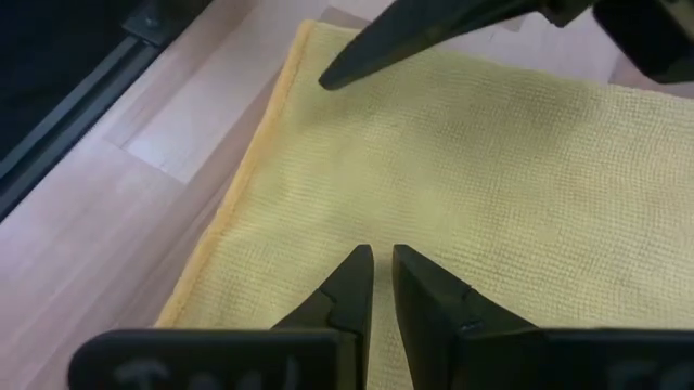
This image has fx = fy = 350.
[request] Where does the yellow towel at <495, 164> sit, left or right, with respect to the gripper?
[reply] Right!
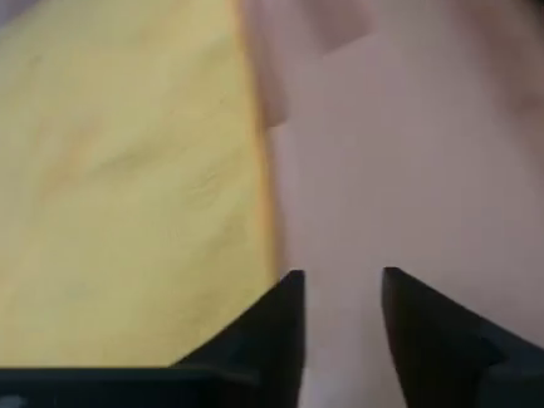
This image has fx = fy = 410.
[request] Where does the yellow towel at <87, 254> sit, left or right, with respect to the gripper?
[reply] Left!
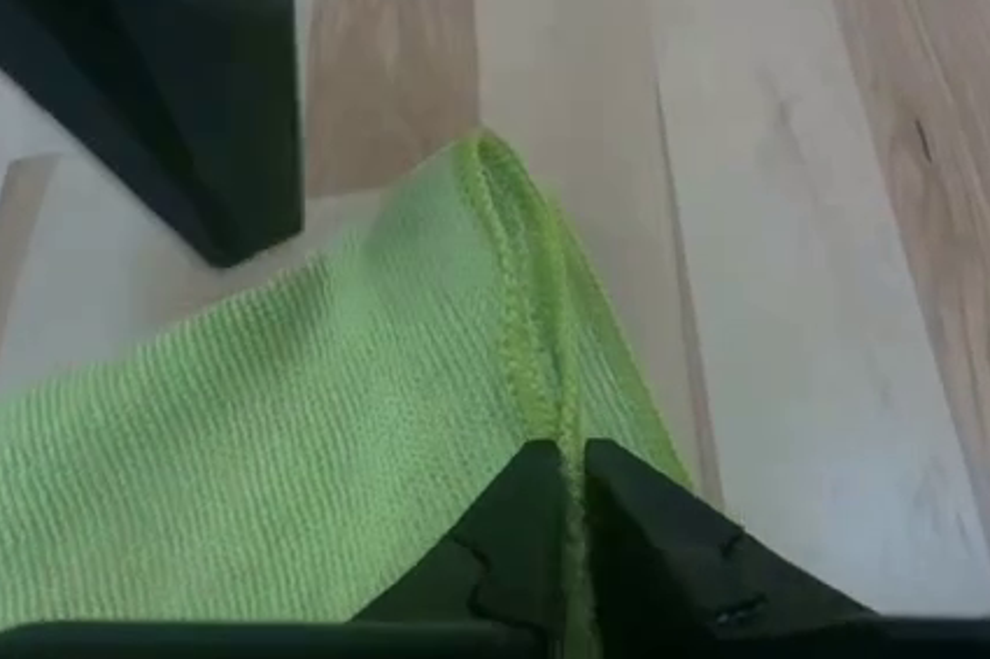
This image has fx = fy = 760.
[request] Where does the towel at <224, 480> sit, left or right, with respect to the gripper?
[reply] Left!
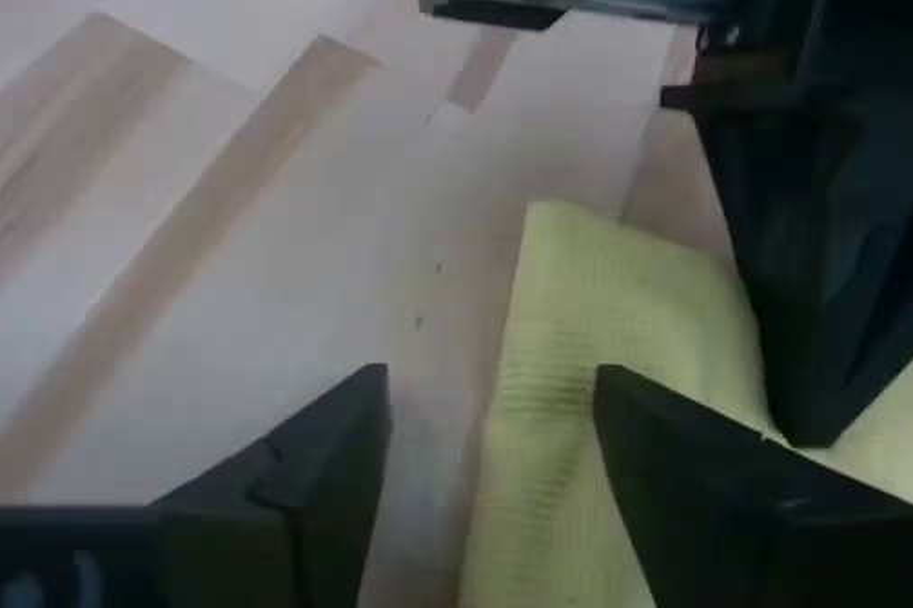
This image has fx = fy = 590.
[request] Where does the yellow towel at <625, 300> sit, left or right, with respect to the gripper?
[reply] Right!
